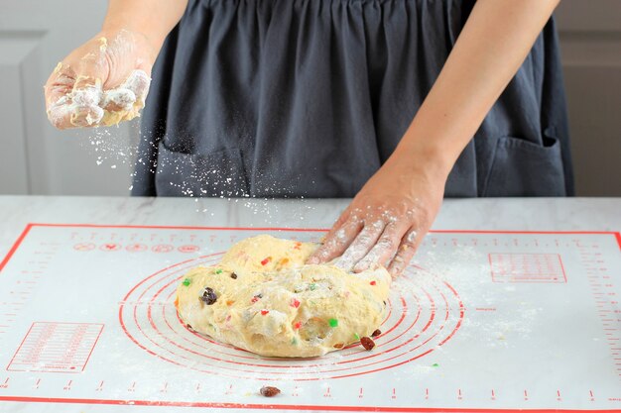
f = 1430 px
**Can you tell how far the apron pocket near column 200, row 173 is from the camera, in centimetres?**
roughly 161.6 cm

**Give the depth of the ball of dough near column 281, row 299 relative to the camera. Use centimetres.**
roughly 126.0 cm

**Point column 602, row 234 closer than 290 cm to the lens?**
yes

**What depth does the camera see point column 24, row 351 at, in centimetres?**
roughly 124.9 cm

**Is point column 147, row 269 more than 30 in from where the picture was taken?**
yes

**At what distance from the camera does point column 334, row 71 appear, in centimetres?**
roughly 158.5 cm

